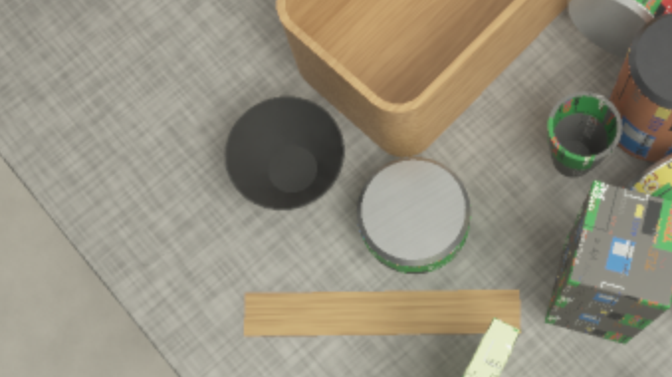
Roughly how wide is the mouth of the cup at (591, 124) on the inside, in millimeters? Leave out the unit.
46
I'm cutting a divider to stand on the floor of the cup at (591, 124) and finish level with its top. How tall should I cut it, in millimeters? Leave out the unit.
66
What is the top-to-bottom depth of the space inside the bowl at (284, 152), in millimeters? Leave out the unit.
38
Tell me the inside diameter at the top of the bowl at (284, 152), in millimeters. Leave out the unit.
87
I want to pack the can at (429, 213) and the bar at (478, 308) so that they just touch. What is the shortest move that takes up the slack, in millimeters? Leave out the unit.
13
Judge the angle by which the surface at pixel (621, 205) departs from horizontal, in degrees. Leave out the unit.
0
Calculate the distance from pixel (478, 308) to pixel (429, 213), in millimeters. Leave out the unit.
82
